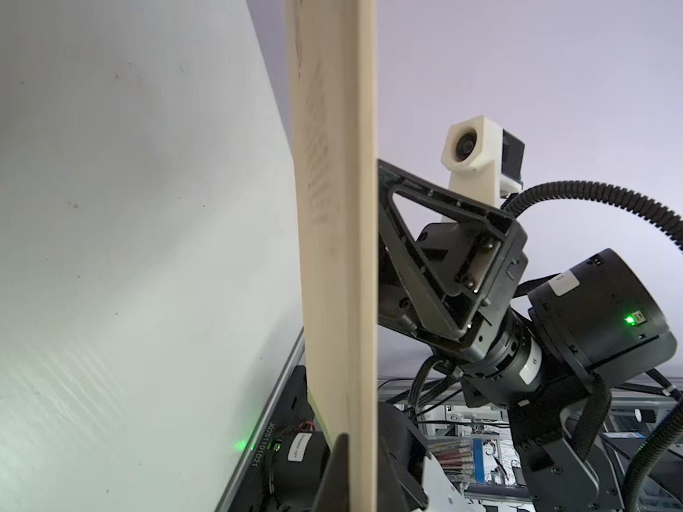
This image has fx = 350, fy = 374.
the spot at [281, 491] camera depth	33.7 cm
farther from lens, the spot at [120, 79] or the spot at [213, 165]	the spot at [213, 165]
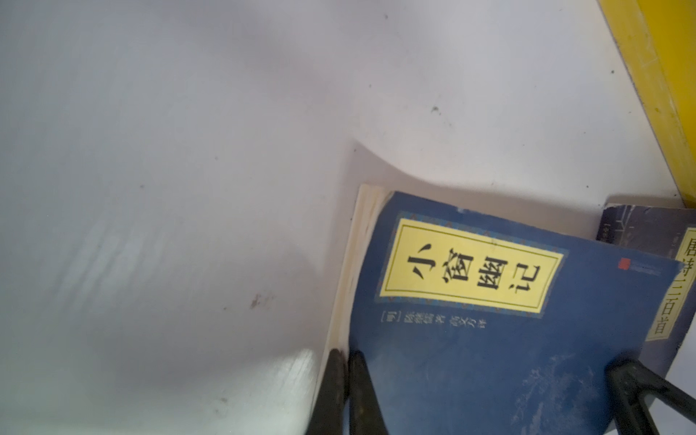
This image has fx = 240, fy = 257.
the spot at [550, 413] camera depth	14.0 cm
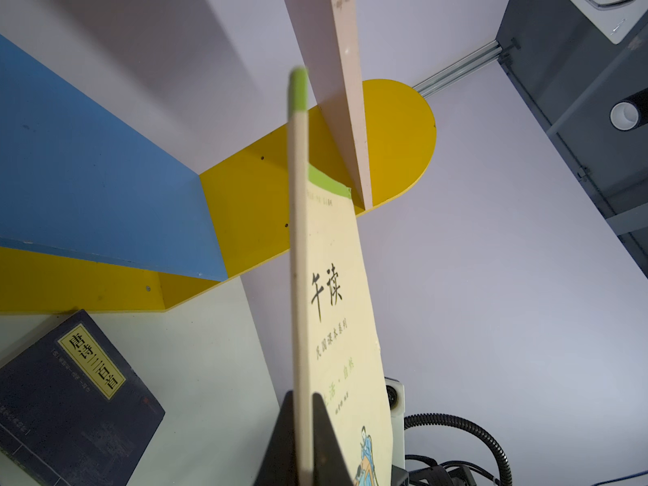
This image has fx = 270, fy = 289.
the spot at [535, 457] camera depth	68.2 cm
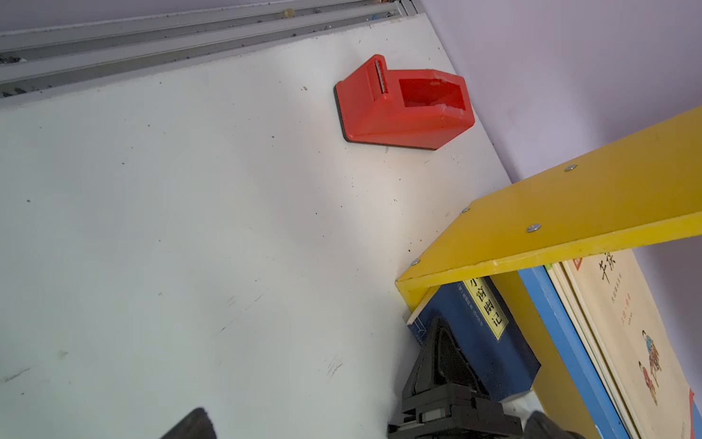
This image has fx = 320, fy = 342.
the spot at [687, 138] camera depth	22.7 cm
